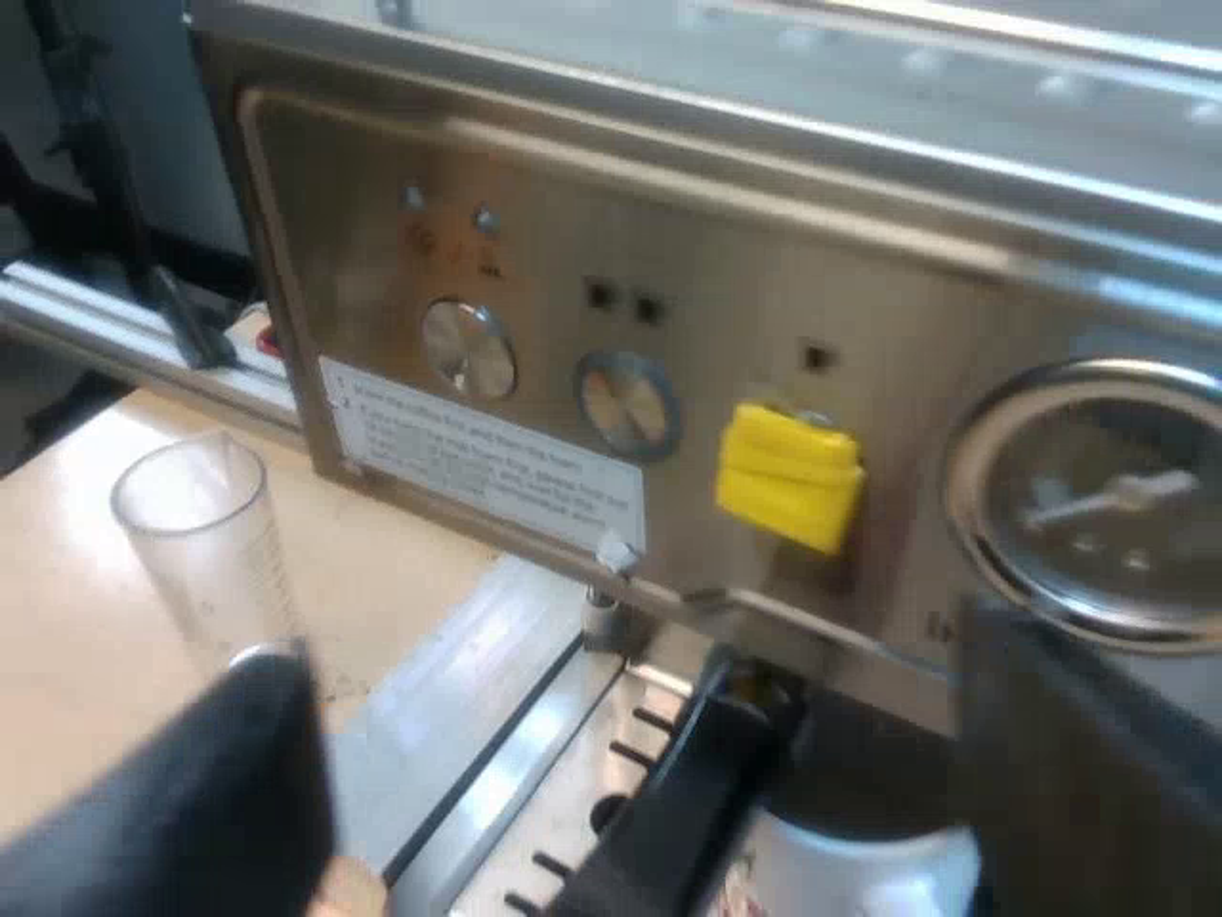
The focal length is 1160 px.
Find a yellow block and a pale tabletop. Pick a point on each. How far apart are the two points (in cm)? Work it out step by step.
Yellow block: at (787, 474), depth ≈ 17.0 cm
Pale tabletop: at (77, 631), depth ≈ 51.3 cm
Difference in the image plane ≈ 27.2 cm
Depth difference = 51.3 - 17.0 = 34.3 cm
Total distance = √(difference in the image plane² + depth difference²) = √(27.2² + 34.3²) = 43.8 cm
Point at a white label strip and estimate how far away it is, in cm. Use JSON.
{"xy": [478, 459], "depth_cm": 21.3}
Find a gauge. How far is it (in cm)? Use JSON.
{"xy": [1098, 497], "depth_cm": 15.5}
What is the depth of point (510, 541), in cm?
22.3
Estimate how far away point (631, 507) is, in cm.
19.9
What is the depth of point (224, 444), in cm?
44.1
